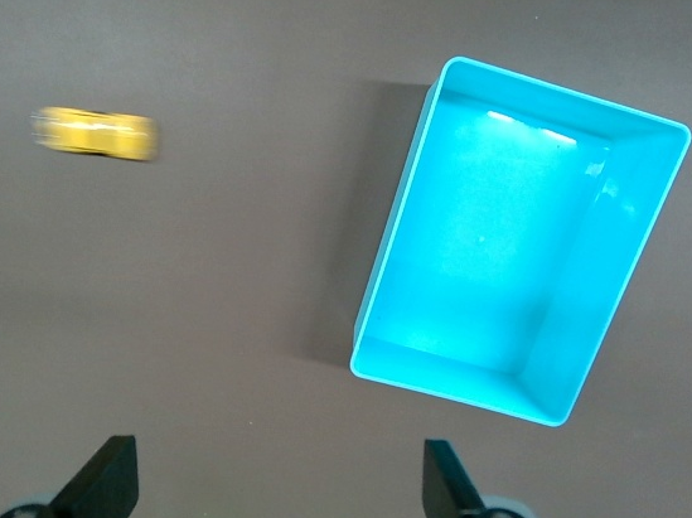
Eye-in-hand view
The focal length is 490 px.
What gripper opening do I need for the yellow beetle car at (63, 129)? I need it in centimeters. 4.6 cm
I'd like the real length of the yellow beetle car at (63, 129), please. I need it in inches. 5.5 in
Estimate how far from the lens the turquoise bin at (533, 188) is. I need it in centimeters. 55.4 cm
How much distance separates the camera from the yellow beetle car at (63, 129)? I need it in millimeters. 540 mm
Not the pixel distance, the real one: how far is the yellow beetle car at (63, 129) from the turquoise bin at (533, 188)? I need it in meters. 0.534 m
